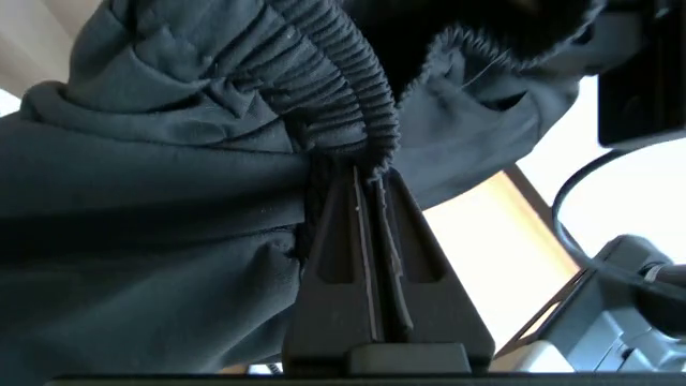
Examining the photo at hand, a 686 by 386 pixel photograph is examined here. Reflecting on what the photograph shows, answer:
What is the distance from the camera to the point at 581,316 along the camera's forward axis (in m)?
0.415

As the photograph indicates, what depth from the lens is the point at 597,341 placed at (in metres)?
0.411

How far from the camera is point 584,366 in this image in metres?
0.396

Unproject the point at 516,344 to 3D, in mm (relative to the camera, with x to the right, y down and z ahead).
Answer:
(220, 188, 428)

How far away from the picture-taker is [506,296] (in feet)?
4.451

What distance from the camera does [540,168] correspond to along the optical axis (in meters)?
1.309

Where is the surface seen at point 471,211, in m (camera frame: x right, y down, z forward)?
(0.541, 0.071, 1.427)

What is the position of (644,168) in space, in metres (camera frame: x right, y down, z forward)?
(0.916, -0.078, 1.025)

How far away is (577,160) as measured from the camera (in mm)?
1173

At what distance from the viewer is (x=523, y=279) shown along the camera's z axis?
139.0 centimetres

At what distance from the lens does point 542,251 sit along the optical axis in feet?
4.721

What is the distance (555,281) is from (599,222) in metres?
0.314

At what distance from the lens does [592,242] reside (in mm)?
1291
